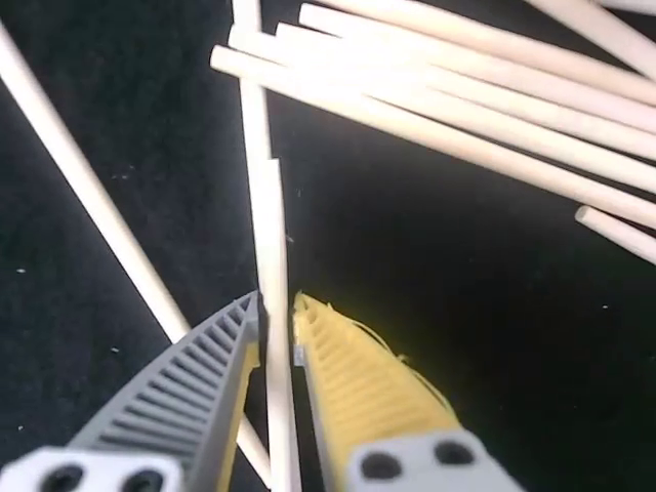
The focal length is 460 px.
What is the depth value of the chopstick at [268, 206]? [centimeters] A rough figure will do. 12
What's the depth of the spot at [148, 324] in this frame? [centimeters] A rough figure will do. 13
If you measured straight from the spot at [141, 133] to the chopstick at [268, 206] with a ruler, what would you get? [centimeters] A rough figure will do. 4
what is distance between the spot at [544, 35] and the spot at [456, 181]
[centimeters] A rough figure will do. 4
